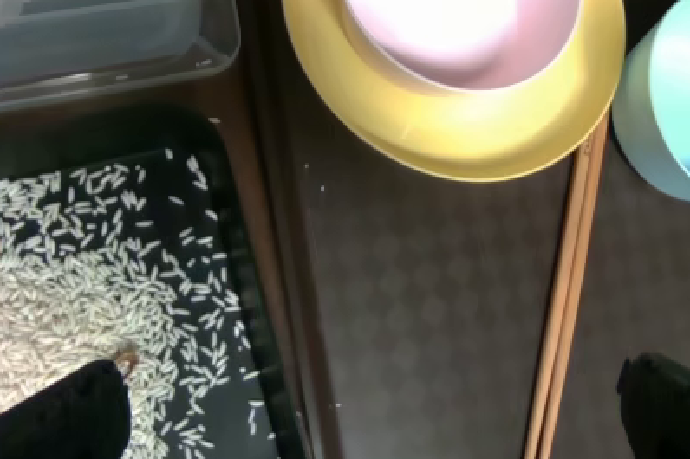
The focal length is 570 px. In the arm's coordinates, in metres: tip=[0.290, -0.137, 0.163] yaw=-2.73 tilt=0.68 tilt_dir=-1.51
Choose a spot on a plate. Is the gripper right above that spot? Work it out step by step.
Plate: at (463, 135)
Spot straight below the gripper: (268, 326)
Gap right in the picture ≈ 0.096 m
Gap up in the picture ≈ 0.095 m
Picture right, in the arm's axes = (cos(yaw), sin(yaw)) = (cos(-2.73), sin(-2.73)) = (-0.916, -0.400)
Picture up, in the arm's axes = (-sin(yaw), cos(yaw)) = (0.400, -0.916)
Move = gap right · picture right + gap up · picture up = 0.096 · (-0.916, -0.400) + 0.095 · (0.400, -0.916) = (-0.050, -0.125) m
Goal = tip + move = (0.290, -0.137) + (-0.050, -0.125) = (0.240, -0.262) m
Length of the move = √((-0.050)² + (-0.125)²) = 0.135 m
Lined up (within 0.02 m)? 0.135 ≥ 0.02, so no
